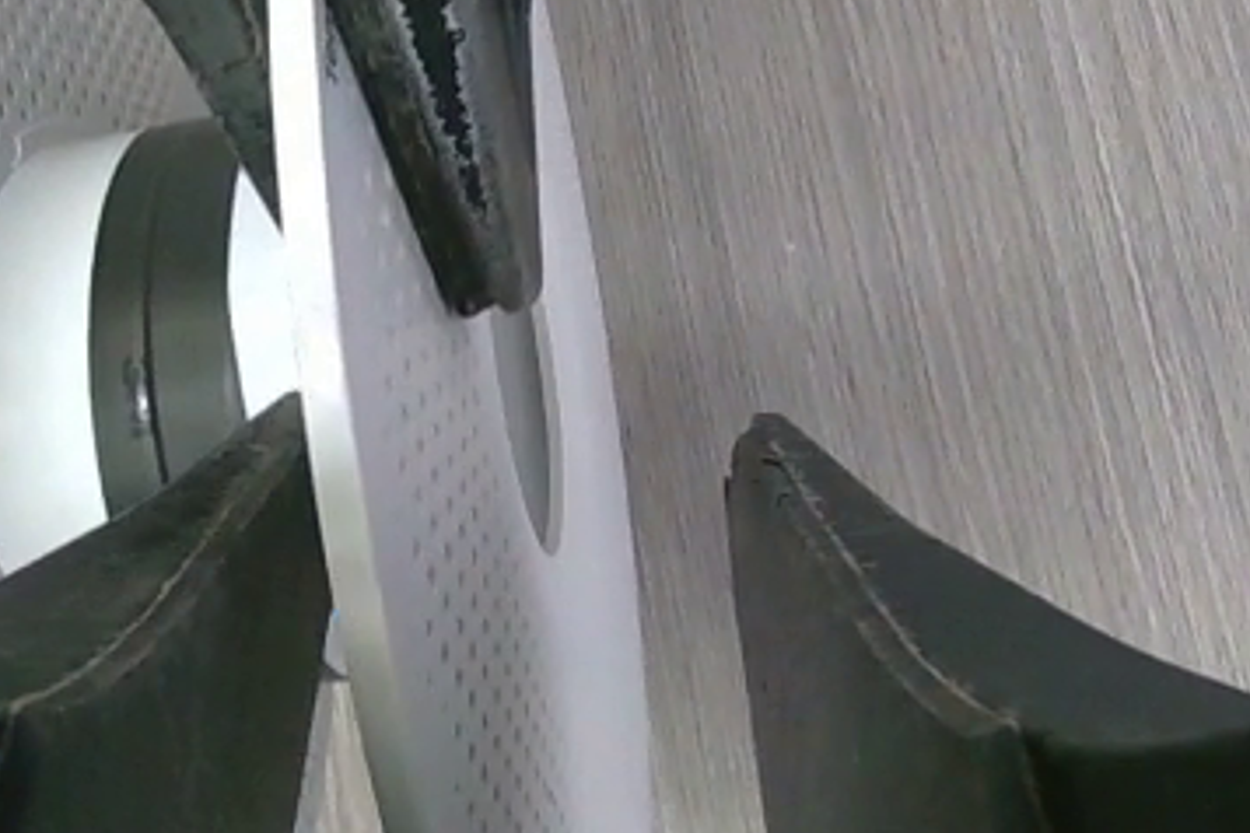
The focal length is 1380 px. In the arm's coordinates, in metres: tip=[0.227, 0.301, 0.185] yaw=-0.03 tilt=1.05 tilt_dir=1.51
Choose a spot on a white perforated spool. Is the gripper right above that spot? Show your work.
White perforated spool: pixel (491, 638)
Spot straight below the gripper: (529, 437)
Gap right in the picture ~ -0.003 m
Gap up in the picture ~ -0.020 m
Picture right, in the arm's axes = (cos(yaw), sin(yaw)) = (cos(-0.03), sin(-0.03)) = (1.000, -0.030)
Picture up, in the arm's axes = (-sin(yaw), cos(yaw)) = (0.030, 1.000)
Move = gap right * picture right + gap up * picture up = -0.003 * (1.000, -0.030) + (-0.020) * (0.030, 1.000) = (-0.004, -0.020) m
New position = tip + move = (0.227, 0.301) + (-0.004, -0.020) = (0.223, 0.281) m
Length of the move = sqrt((-0.004)**2 + (-0.020)**2) = 0.02040 m
Lined up (within 0.02 m)? 0.02040 >= 0.02, so no
